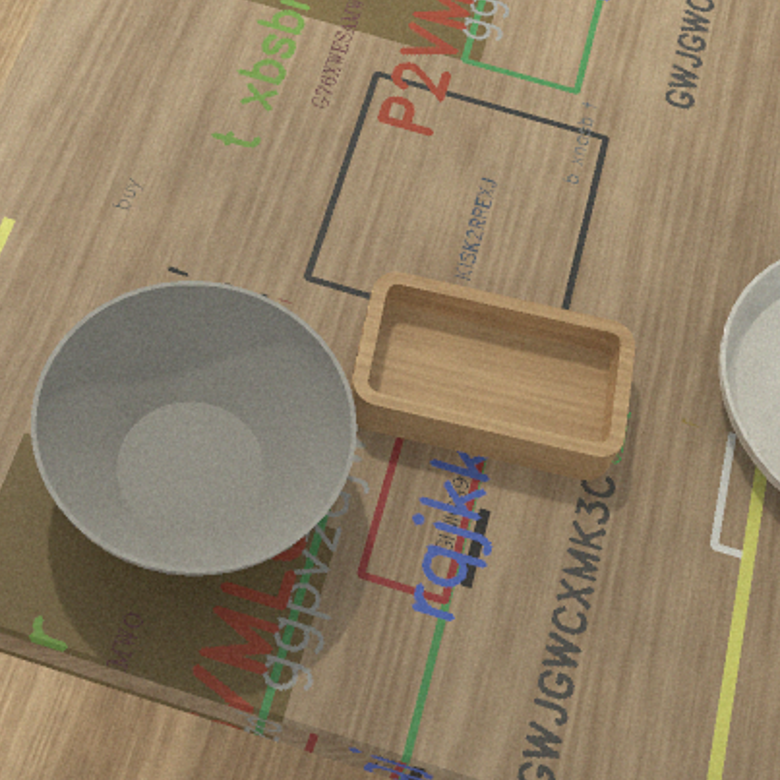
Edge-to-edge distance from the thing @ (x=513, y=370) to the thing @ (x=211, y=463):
0.018 m
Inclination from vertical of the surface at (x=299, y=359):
29 deg
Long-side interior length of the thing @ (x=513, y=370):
0.102 m
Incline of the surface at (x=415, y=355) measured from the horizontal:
0 deg
